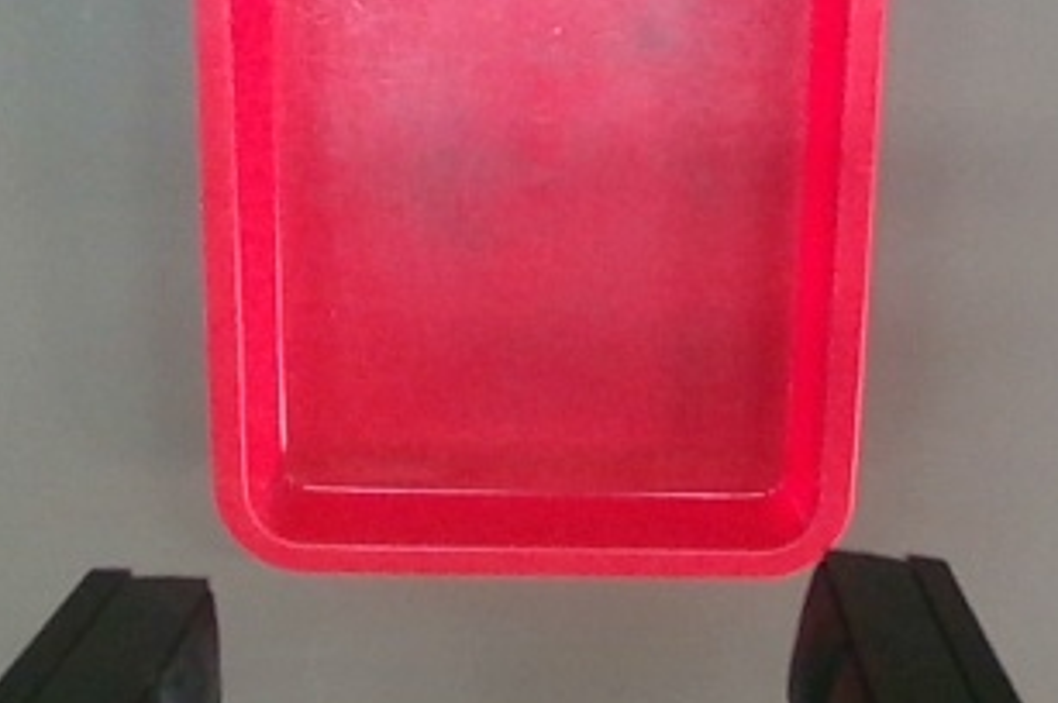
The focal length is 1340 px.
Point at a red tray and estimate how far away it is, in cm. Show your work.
Position in the image: (542, 5)
Opposite edges: (206, 155), (875, 166)
Size in pixels = √((875 - 206)² + (166 - 155)²) = 669 px
Actual size ≈ 26.1 cm
Depth = focal length × actual size / size in pixels = 1340 × 26.1 / 669 = 52.3 cm
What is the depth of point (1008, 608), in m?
0.592
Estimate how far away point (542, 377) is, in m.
0.567
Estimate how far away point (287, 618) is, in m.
0.590
